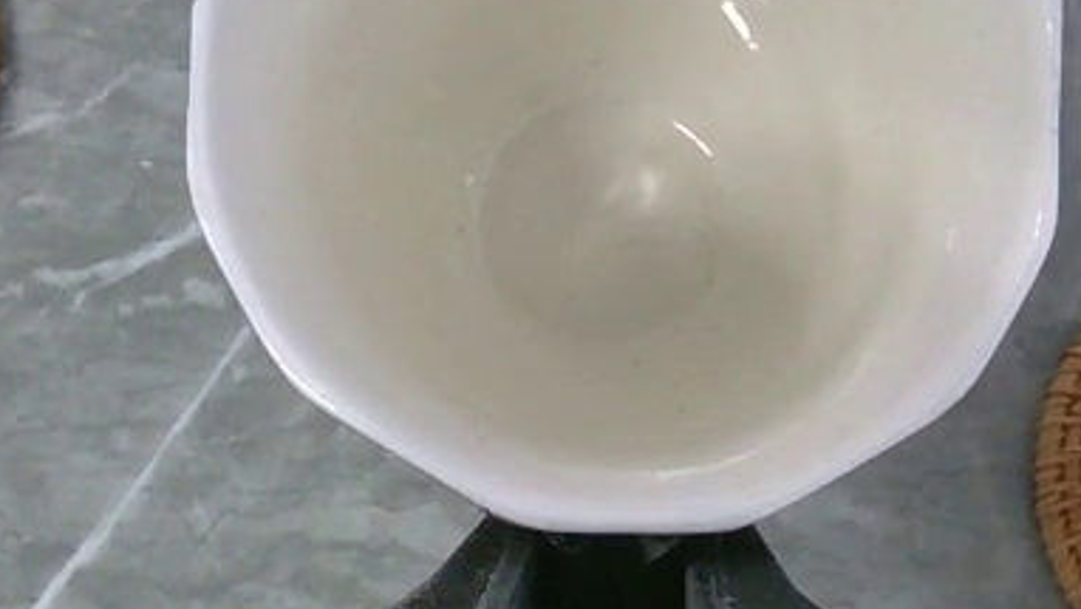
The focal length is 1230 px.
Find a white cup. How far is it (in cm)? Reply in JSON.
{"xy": [621, 120], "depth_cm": 15.4}
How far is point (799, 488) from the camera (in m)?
0.115
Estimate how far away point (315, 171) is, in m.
0.122
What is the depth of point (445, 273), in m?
0.142
